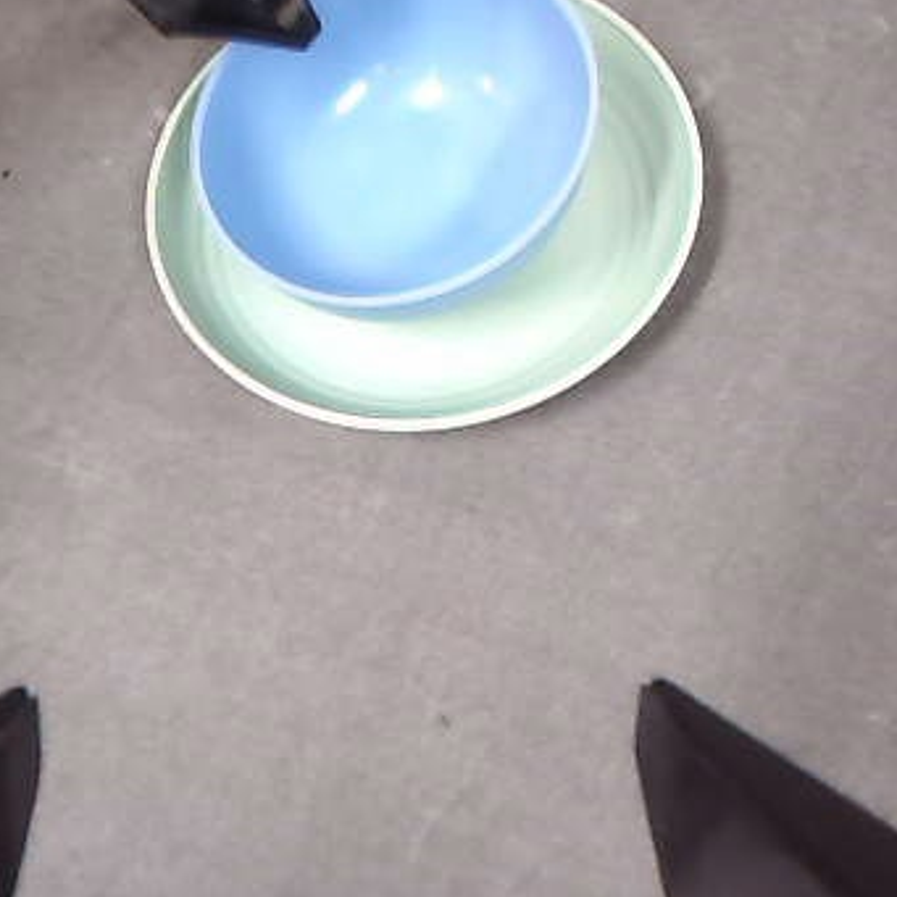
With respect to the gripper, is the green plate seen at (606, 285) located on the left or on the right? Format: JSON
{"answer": "right"}
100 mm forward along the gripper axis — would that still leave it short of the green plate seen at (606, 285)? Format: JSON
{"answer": true}
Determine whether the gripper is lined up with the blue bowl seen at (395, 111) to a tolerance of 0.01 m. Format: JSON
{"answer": false}
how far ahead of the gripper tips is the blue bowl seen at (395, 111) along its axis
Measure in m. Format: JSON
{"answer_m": 0.374}
